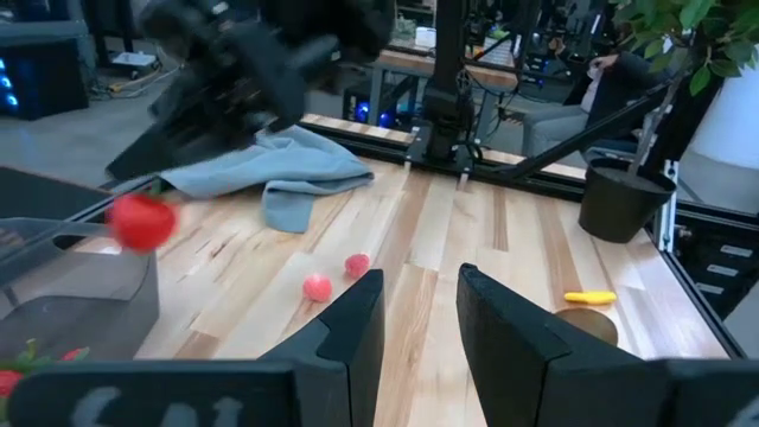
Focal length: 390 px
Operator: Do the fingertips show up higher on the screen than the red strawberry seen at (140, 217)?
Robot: No
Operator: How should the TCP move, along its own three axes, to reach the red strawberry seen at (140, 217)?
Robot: Left: 0.162 m / down: 0.026 m / forward: 0.126 m
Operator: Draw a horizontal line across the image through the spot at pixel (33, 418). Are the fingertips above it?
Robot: Yes
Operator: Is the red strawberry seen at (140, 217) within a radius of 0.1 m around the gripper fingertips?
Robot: No
